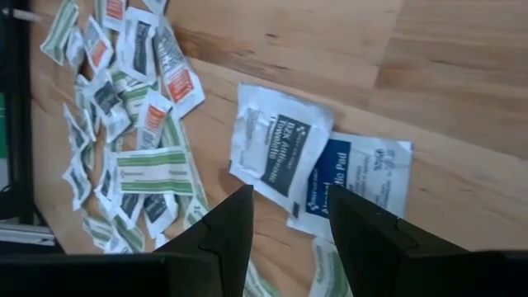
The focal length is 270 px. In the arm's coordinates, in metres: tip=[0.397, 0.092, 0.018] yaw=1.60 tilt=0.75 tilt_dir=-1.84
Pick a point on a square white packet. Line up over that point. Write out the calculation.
Square white packet: at (100, 91)
Spot straight below the gripper: (317, 184)
Gap right in the image ≈ -0.212 m
Gap up in the image ≈ 0.048 m
Image right, in the arm's axes = (cos(yaw), sin(yaw)) = (cos(1.60), sin(1.60)) = (-0.029, 1.000)
Image up, in the arm's axes = (-sin(yaw), cos(yaw)) = (-1.000, -0.029)
Move = gap right · image right + gap up · image up = -0.212 · (-0.029, 1.000) + 0.048 · (-1.000, -0.029) = (-0.042, -0.213) m
Goal = tip + move = (0.397, 0.092) + (-0.042, -0.213) = (0.355, -0.121) m
Length of the move = √((-0.042)² + (-0.213)²) = 0.217 m
Already lined up (within 0.02 m)? 0.217 ≥ 0.02, so no
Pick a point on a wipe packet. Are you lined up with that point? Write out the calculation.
Wipe packet: at (283, 124)
Spot straight below the gripper: (317, 184)
Gap right in the image ≈ -0.020 m
Gap up in the image ≈ 0.026 m
Image right, in the arm's axes = (cos(yaw), sin(yaw)) = (cos(1.60), sin(1.60)) = (-0.029, 1.000)
Image up, in the arm's axes = (-sin(yaw), cos(yaw)) = (-1.000, -0.029)
Move = gap right · image right + gap up · image up = -0.020 · (-0.029, 1.000) + 0.026 · (-1.000, -0.029) = (-0.025, -0.021) m
Goal = tip + move = (0.397, 0.092) + (-0.025, -0.021) = (0.372, 0.071) m
Length of the move = √((-0.025)² + (-0.021)²) = 0.033 m
Lined up (within 0.02 m)? 0.033 ≥ 0.02, so no
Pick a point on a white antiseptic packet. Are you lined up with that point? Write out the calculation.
White antiseptic packet: at (178, 73)
Spot straight below the gripper: (317, 184)
Gap right in the image ≈ -0.105 m
Gap up in the image ≈ 0.056 m
Image right, in the arm's axes = (cos(yaw), sin(yaw)) = (cos(1.60), sin(1.60)) = (-0.029, 1.000)
Image up, in the arm's axes = (-sin(yaw), cos(yaw)) = (-1.000, -0.029)
Move = gap right · image right + gap up · image up = -0.105 · (-0.029, 1.000) + 0.056 · (-1.000, -0.029) = (-0.053, -0.107) m
Goal = tip + move = (0.397, 0.092) + (-0.053, -0.107) = (0.344, -0.015) m
Length of the move = √((-0.053)² + (-0.107)²) = 0.119 m
Lined up (within 0.02 m)? 0.119 ≥ 0.02, so no
